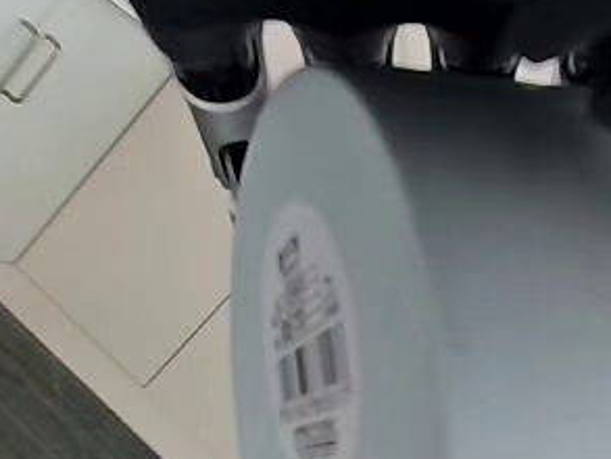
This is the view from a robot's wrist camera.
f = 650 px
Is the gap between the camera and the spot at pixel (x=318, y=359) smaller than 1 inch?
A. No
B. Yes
A.
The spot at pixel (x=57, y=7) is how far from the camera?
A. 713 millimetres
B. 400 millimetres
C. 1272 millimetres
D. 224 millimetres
C.
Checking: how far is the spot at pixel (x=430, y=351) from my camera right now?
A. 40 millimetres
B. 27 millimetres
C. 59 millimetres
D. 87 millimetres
C.
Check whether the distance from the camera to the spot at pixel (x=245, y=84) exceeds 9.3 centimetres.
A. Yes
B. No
A.
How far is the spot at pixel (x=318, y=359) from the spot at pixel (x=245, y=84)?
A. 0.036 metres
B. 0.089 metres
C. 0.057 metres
C.
